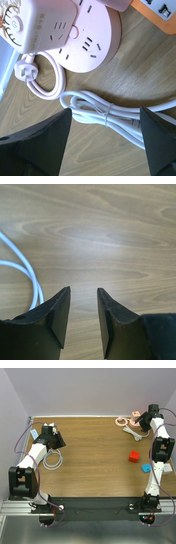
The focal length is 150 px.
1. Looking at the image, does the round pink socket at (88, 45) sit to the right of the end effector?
No
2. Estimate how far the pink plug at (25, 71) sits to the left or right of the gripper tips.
13.6 cm to the left
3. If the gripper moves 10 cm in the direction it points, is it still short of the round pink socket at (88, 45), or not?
No
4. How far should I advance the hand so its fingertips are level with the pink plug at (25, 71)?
10.3 cm
